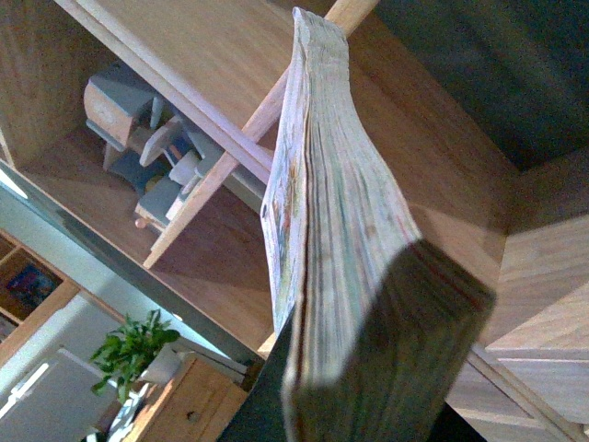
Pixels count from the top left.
In camera coordinates, the toy seen at (147, 138) has a depth of 0.55 m.
Relative to the camera, the paperback seen at (321, 183) sits at a depth of 0.08 m.
The camera is separated from the point at (253, 338) by 0.91 m.
